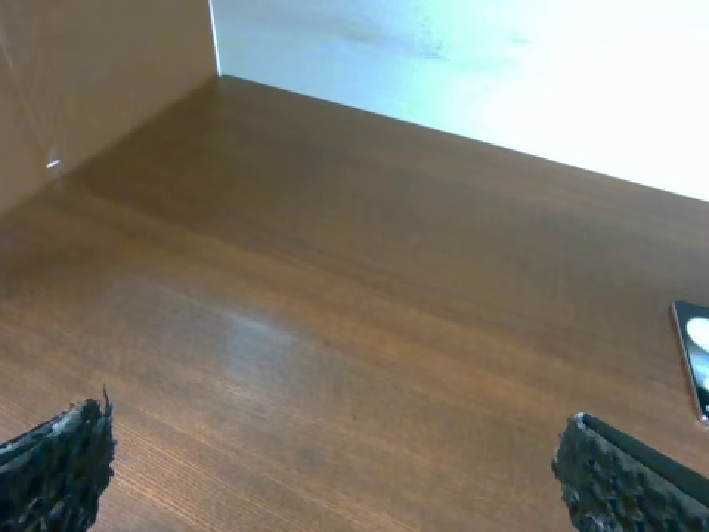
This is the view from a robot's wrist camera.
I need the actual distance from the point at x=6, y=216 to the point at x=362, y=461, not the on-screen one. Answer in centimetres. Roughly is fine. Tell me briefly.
Approximately 51 cm.
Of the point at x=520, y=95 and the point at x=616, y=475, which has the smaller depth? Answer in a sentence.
The point at x=616, y=475 is closer to the camera.
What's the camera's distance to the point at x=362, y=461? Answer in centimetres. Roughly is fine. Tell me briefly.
40 cm from the camera.
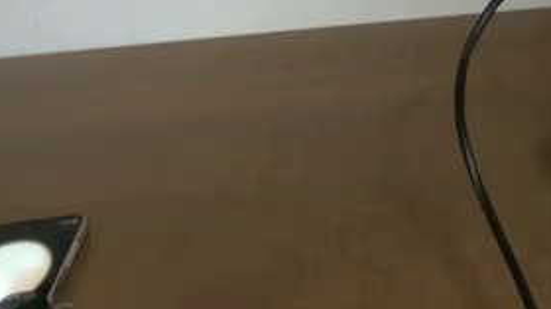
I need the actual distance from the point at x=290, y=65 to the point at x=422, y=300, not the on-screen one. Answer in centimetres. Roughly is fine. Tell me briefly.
Approximately 30 cm.
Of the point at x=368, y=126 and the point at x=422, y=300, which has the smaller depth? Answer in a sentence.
The point at x=422, y=300 is closer to the camera.
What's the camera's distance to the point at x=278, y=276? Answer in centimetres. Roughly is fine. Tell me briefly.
35 cm from the camera.
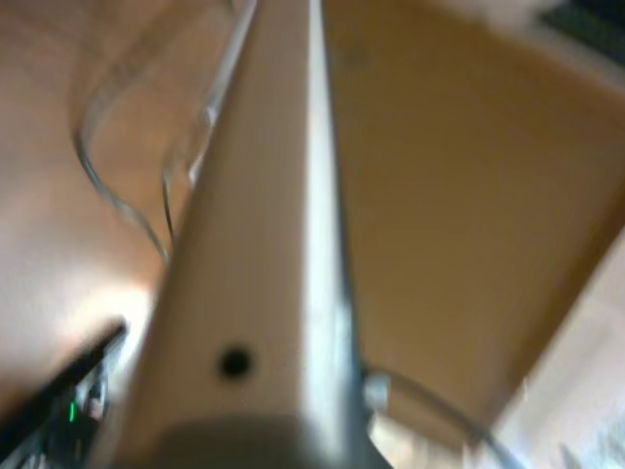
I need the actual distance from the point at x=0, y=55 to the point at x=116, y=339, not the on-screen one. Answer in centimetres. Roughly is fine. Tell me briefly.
Approximately 46 cm.
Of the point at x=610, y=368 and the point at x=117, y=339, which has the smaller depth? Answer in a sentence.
The point at x=117, y=339 is closer to the camera.
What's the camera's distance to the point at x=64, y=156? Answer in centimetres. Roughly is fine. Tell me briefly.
26 cm from the camera.
